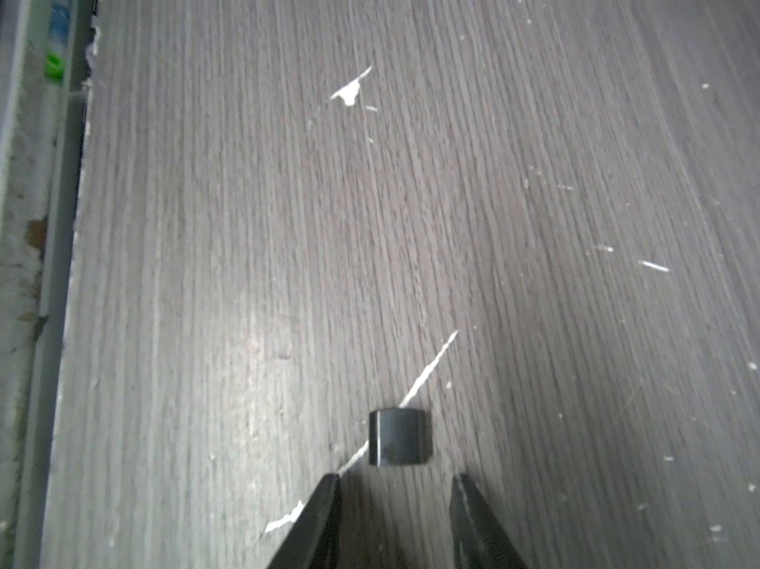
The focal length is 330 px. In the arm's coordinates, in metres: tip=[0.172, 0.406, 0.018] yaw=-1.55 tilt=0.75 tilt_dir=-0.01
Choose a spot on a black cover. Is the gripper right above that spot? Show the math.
Black cover: at (401, 437)
Where the gripper would land: (404, 487)
Offset right in the image ≈ -0.002 m
Offset up in the image ≈ 0.013 m
Image right, in the arm's axes = (cos(yaw), sin(yaw)) = (cos(-1.55), sin(-1.55)) = (0.021, -1.000)
Image up, in the arm's axes = (-sin(yaw), cos(yaw)) = (1.000, 0.021)
Move = offset right · image right + offset up · image up = -0.002 · (0.021, -1.000) + 0.013 · (1.000, 0.021) = (0.013, 0.002) m
Target = tip + move = (0.172, 0.406) + (0.013, 0.002) = (0.185, 0.408) m
Distance to move = √(0.013² + 0.002²) = 0.013 m
Lined up (within 0.02 m)? 0.013 < 0.02, so yes
